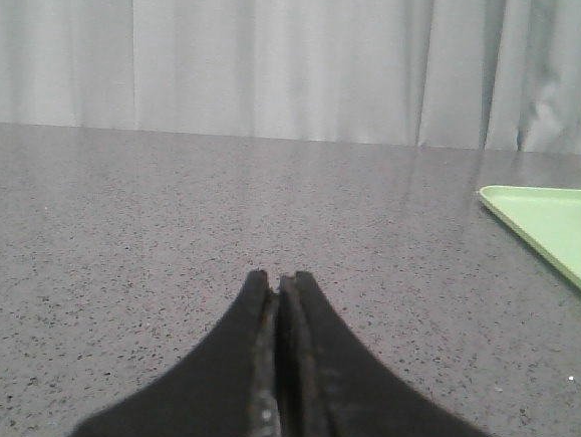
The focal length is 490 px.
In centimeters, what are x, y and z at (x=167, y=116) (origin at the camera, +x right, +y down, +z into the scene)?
(-19.0, -15.8, 75.2)

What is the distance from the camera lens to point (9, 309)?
0.962ft

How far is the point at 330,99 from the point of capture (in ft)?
2.476

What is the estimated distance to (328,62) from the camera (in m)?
0.734

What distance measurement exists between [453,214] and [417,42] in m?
0.353

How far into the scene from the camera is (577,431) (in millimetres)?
232

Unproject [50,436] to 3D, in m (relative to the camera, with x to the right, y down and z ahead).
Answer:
(-0.100, 0.091, 0.211)

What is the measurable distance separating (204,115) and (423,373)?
58.3 centimetres

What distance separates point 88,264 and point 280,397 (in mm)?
284

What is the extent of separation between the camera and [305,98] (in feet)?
2.469

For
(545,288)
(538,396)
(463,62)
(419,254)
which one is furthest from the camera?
(463,62)

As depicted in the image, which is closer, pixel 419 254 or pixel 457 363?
pixel 457 363

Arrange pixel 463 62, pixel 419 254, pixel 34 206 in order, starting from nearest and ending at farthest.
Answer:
pixel 419 254 → pixel 34 206 → pixel 463 62

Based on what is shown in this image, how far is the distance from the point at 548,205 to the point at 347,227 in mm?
239

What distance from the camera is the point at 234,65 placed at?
2.390 ft

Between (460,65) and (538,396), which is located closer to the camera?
(538,396)

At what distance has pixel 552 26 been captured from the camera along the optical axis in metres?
0.734

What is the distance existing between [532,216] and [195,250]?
1.101 feet

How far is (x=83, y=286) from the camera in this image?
322mm

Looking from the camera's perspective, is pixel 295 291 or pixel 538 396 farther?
pixel 538 396

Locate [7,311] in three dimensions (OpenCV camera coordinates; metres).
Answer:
(-0.165, 0.054, 0.292)

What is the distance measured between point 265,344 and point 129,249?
1.016 feet

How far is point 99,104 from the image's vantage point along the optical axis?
74.3 cm
